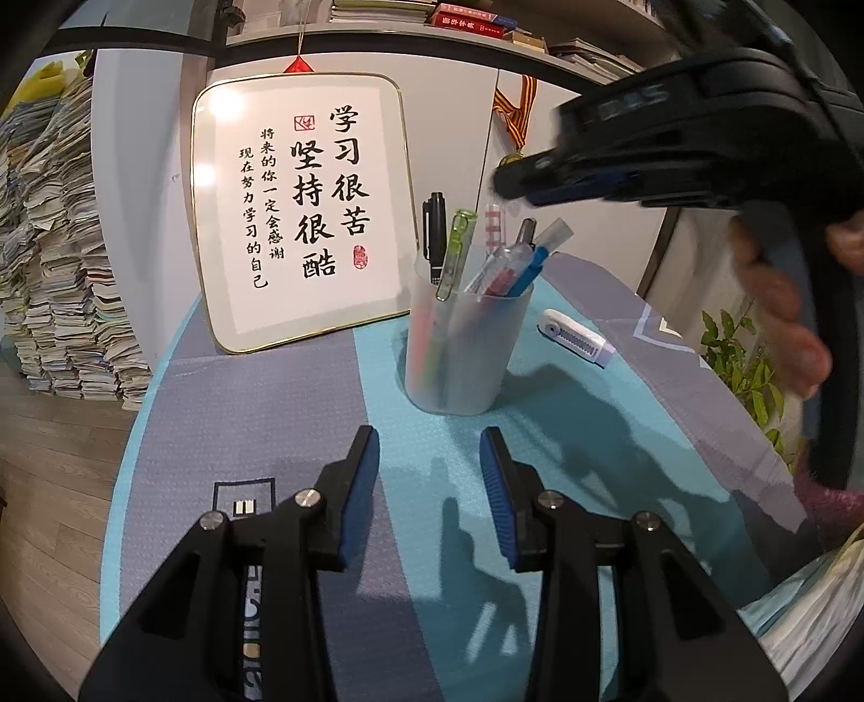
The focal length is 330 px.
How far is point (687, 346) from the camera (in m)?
0.34
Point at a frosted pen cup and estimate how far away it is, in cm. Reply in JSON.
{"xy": [460, 339], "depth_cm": 17.7}
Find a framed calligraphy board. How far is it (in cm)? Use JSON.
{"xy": [304, 203], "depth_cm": 23.3}
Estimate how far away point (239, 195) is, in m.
0.20
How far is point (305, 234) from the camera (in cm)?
24.0
